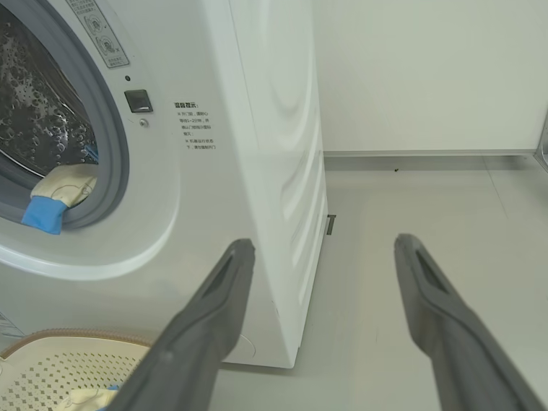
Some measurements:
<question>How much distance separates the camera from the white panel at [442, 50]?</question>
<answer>~79 cm</answer>
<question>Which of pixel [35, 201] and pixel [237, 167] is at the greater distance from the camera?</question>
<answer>Pixel [35, 201]</answer>
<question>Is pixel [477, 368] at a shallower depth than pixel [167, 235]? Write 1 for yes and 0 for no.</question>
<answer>1</answer>
